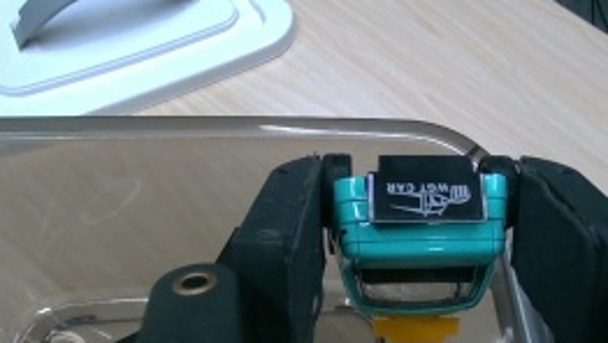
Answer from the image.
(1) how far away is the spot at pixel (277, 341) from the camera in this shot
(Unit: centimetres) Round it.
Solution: 8
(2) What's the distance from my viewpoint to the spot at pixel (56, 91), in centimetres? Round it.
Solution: 35
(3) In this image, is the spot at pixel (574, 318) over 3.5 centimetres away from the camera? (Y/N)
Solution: Y
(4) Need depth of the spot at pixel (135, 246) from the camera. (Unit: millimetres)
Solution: 244
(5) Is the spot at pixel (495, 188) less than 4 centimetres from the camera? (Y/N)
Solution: N
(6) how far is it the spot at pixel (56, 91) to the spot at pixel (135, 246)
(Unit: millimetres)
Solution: 161
